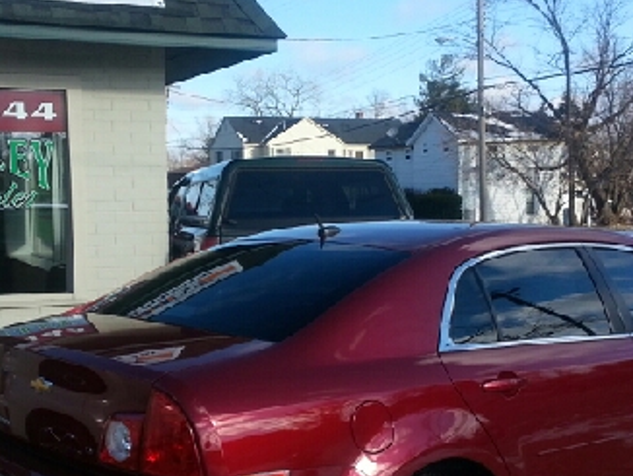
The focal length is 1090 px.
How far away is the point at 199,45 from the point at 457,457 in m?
5.19

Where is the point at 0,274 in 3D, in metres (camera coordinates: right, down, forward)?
(-2.45, 0.28, 8.36)

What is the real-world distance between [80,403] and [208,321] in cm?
66

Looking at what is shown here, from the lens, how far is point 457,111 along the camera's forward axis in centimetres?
6639

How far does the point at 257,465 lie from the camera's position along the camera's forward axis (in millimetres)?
3213

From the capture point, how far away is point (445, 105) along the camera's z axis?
6720cm

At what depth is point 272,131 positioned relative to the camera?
7055 centimetres

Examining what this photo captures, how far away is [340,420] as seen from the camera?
339 centimetres

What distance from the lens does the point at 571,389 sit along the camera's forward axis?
13.6 ft

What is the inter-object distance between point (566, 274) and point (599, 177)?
139ft

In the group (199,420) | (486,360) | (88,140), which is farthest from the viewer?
(88,140)

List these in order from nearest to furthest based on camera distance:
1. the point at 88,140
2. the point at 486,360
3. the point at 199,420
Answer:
the point at 199,420 → the point at 486,360 → the point at 88,140

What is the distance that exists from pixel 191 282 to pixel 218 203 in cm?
526

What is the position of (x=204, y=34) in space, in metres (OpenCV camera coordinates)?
(-0.83, -1.50, 8.13)

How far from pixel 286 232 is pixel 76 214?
4069 mm

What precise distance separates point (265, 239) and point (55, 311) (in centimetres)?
420

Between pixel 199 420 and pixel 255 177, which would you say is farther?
pixel 255 177

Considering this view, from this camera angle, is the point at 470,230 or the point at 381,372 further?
the point at 470,230

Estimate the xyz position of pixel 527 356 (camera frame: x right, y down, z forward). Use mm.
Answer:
(777, 439, 4052)

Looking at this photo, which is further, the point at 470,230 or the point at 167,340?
the point at 470,230

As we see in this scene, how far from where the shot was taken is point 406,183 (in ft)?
219

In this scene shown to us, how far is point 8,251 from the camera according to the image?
27.5 feet

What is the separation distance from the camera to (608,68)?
42927 millimetres
